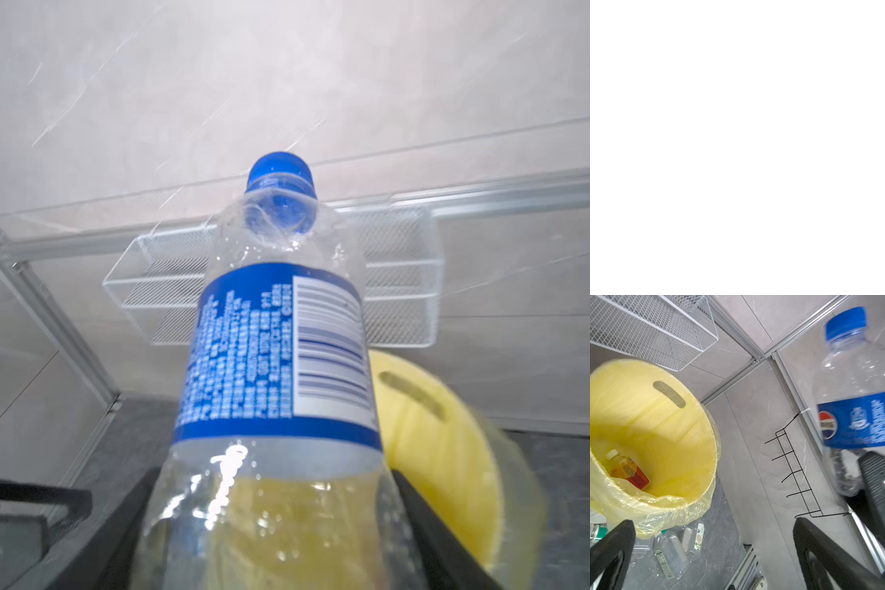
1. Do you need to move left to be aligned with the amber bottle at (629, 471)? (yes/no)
yes
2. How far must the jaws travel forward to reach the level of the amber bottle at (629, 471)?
30.4 cm
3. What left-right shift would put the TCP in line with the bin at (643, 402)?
left by 17.1 cm
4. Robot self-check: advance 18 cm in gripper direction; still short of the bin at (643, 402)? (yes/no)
yes
